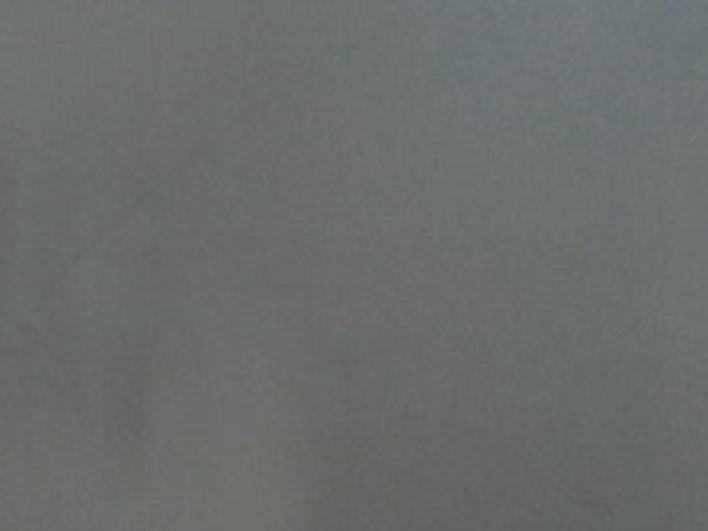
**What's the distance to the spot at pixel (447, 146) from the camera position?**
about 26.8 cm

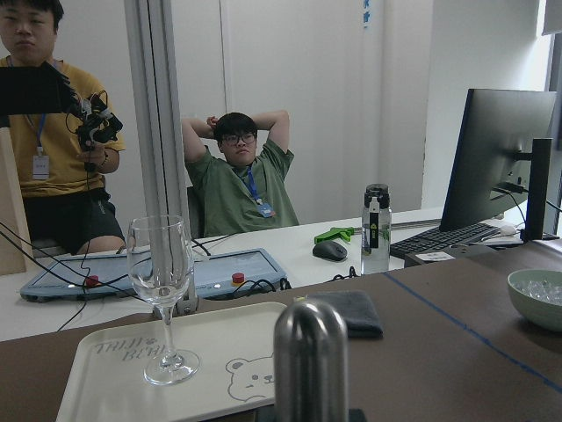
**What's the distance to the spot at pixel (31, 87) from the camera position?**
about 103.9 cm

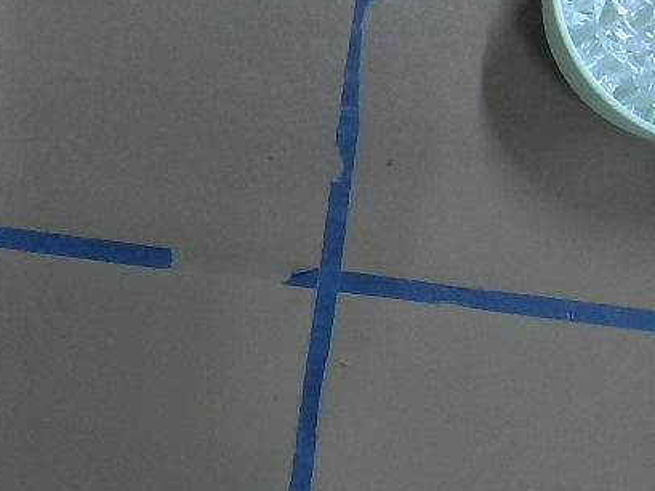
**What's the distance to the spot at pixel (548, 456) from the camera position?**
about 34.6 cm

